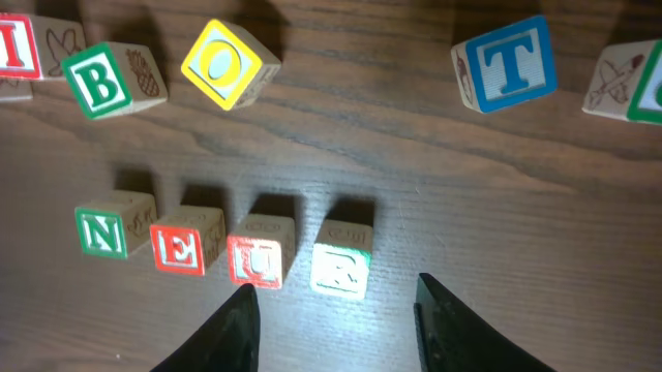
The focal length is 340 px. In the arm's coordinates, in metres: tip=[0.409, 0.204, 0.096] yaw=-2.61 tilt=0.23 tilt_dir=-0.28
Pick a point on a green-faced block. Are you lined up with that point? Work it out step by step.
Green-faced block: pixel (343, 242)
Spot straight below the gripper: (356, 199)
Gap right in the picture ≈ -0.004 m
Gap up in the picture ≈ -0.016 m
Picture right, in the arm's axes = (cos(yaw), sin(yaw)) = (cos(-2.61), sin(-2.61)) = (-0.862, -0.507)
Picture up, in the arm's axes = (-sin(yaw), cos(yaw)) = (0.507, -0.862)
Move = gap right · picture right + gap up · picture up = -0.004 · (-0.862, -0.507) + (-0.016) · (0.507, -0.862) = (-0.005, 0.016) m
Goal = tip + move = (0.409, 0.204) + (-0.005, 0.016) = (0.404, 0.220) m
Length of the move = √((-0.005)² + 0.016²) = 0.017 m
Lined up (within 0.02 m)? 0.017 < 0.02, so yes
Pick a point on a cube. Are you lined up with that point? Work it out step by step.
Cube: pixel (504, 60)
Spot straight below the gripper: (356, 199)
Gap right in the picture ≈ 0.060 m
Gap up in the picture ≈ 0.072 m
Picture right, in the arm's axes = (cos(yaw), sin(yaw)) = (cos(-2.61), sin(-2.61)) = (-0.862, -0.507)
Picture up, in the arm's axes = (-sin(yaw), cos(yaw)) = (0.507, -0.862)
Move = gap right · picture right + gap up · picture up = 0.060 · (-0.862, -0.507) + 0.072 · (0.507, -0.862) = (-0.015, -0.092) m
Goal = tip + move = (0.409, 0.204) + (-0.015, -0.092) = (0.394, 0.112) m
Length of the move = √((-0.015)² + (-0.092)²) = 0.093 m
Lined up (within 0.02 m)? 0.093 ≥ 0.02, so no
